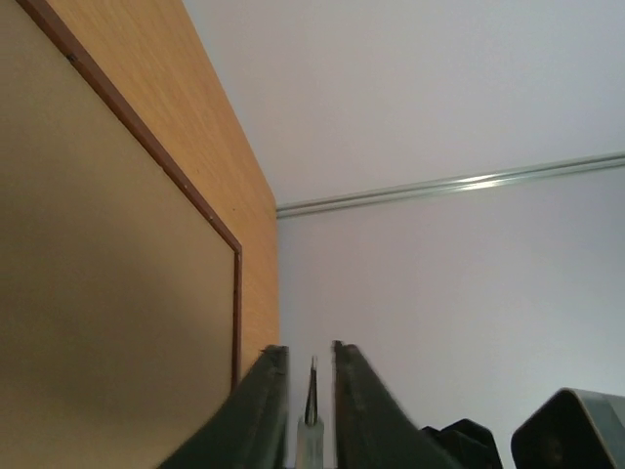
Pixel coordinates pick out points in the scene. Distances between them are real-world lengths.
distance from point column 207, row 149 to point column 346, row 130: 32.7 centimeters.
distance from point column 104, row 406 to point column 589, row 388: 80.4 centimeters.
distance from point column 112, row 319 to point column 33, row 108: 15.5 centimeters.
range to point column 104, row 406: 26.3 centimeters.
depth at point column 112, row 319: 28.6 centimeters.
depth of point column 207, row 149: 55.5 centimeters.
